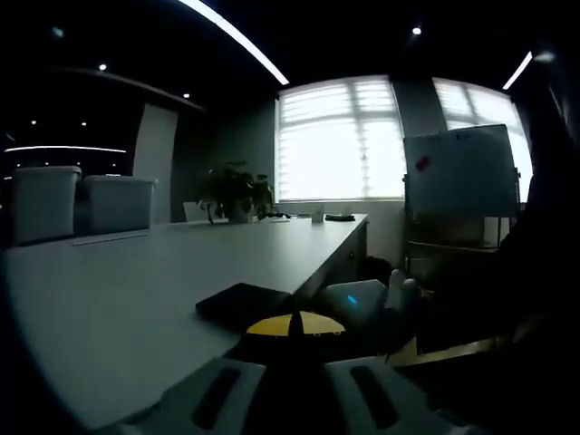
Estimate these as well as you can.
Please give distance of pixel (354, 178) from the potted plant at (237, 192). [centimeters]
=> Approximately 151.2 centimeters.
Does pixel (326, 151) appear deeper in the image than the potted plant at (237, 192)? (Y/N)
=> Y
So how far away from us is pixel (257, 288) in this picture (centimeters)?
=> I'd say 14.5 centimeters.
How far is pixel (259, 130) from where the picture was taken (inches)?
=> The depth is 94.7 inches.
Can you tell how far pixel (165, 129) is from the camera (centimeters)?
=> The depth is 236.5 centimeters.
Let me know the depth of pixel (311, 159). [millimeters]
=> I'd estimate 2217 millimeters.
